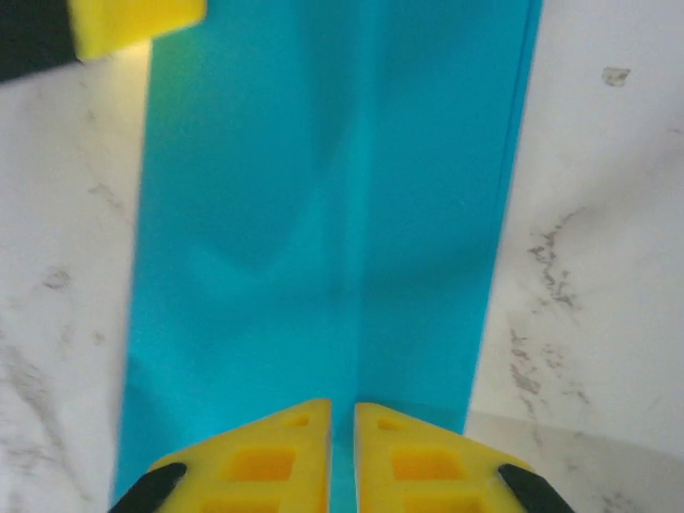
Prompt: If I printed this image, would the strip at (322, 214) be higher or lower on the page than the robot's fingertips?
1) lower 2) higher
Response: 2)

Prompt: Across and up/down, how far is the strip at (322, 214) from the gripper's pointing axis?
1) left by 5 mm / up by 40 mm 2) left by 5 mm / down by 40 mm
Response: 1)

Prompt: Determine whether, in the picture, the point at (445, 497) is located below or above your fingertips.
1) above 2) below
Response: 2)

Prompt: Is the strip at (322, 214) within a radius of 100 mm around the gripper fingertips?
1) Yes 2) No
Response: 1)

